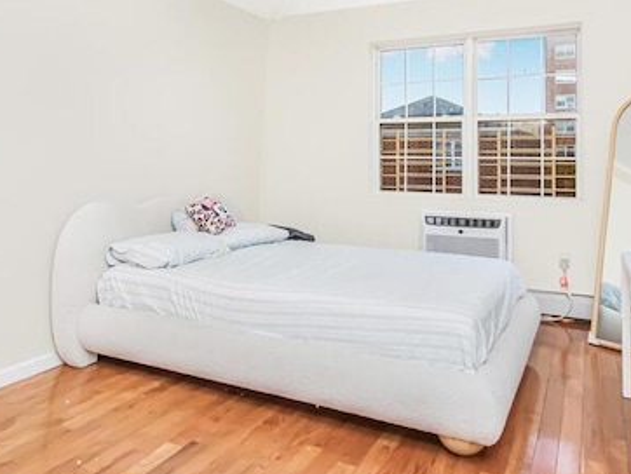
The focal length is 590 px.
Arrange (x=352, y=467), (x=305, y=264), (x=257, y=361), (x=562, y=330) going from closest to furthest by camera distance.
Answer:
(x=352, y=467), (x=257, y=361), (x=305, y=264), (x=562, y=330)

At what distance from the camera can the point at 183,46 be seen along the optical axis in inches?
157

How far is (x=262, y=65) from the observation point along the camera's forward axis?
16.5 ft

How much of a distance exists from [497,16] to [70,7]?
117 inches

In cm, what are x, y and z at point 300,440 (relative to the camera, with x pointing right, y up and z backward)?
(-7, -81, -244)

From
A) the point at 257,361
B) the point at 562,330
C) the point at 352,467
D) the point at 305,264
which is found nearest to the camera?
the point at 352,467

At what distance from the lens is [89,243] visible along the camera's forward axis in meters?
3.10

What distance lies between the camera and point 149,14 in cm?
362

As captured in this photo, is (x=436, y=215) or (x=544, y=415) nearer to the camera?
(x=544, y=415)

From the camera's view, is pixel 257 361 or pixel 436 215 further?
pixel 436 215

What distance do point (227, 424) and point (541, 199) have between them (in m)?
2.87

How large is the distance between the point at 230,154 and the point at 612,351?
2.91 m

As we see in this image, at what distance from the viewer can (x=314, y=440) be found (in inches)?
96.6

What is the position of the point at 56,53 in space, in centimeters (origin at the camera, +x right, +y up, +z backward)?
(-138, 98, -295)

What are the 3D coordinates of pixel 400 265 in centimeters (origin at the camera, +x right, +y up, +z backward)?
(46, -15, -338)

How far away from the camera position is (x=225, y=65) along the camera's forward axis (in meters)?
4.51

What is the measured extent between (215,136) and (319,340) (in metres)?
2.35

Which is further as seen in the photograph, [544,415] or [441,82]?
[441,82]

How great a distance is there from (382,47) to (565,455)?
3.41m

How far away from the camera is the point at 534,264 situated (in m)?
4.38

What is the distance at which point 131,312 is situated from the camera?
3.00m

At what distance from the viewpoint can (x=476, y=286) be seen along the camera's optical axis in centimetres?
286

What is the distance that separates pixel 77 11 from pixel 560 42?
3283mm
